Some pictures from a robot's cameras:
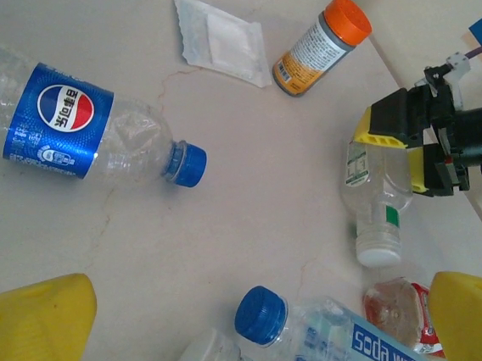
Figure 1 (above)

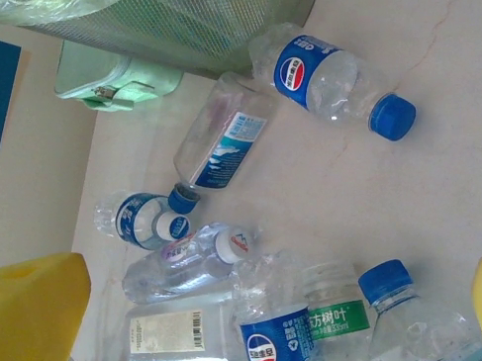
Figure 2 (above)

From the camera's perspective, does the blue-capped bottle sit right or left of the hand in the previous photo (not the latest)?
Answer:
left
